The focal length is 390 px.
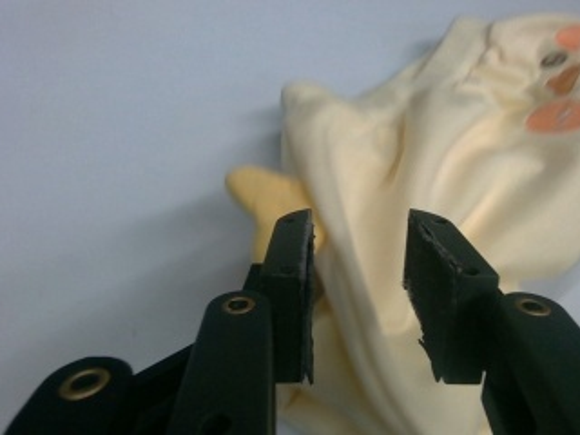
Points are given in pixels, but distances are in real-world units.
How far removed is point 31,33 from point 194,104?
0.096m

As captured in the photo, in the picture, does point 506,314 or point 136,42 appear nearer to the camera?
point 506,314

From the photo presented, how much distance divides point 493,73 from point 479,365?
221 mm

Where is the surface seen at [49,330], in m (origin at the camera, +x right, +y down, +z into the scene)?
(-0.090, 0.043, 0.156)

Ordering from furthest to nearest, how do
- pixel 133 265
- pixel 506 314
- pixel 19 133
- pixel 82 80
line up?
pixel 82 80 > pixel 19 133 > pixel 133 265 > pixel 506 314

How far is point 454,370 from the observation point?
7.6 cm

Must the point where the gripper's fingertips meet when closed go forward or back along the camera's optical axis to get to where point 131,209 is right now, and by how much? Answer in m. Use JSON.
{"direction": "forward", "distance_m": 0.075}

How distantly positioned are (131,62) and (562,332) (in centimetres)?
24.4

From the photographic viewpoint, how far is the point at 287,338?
0.075 m

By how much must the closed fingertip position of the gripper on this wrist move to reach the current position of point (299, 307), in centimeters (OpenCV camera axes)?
(-1.8, 0.9, -3.8)

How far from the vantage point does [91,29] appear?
0.239 meters

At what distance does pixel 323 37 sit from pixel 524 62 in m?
0.137

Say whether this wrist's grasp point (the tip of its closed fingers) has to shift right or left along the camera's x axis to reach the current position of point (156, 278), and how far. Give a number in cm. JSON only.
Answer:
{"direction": "left", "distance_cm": 7.6}

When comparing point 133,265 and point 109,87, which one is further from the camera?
point 109,87

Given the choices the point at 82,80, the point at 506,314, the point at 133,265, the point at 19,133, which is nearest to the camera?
the point at 506,314

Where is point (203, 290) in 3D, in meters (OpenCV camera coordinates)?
(-0.037, 0.032, 0.174)

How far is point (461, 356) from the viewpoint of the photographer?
0.247ft

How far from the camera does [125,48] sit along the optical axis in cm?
23.8

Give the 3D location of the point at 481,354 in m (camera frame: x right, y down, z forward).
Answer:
(0.038, 0.027, 0.074)

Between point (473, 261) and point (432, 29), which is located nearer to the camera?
point (473, 261)

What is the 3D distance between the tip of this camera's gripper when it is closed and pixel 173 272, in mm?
96

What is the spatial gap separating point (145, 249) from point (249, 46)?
0.154 meters

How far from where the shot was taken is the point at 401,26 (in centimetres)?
31.0

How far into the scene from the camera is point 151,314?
0.165 meters

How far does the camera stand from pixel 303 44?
0.896 feet

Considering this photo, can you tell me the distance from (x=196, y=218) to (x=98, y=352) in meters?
0.068

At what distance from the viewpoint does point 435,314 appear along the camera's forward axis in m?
0.080
